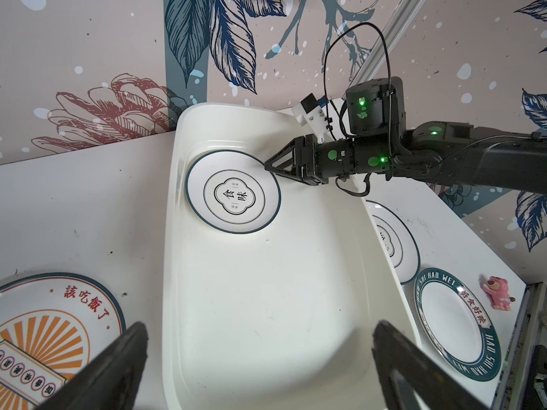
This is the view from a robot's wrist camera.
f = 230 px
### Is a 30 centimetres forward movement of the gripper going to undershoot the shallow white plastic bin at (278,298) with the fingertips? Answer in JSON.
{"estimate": false}

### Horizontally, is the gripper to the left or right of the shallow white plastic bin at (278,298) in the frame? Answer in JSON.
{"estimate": "left"}

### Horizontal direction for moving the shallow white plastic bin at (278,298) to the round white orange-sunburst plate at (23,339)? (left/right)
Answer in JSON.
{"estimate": "left"}

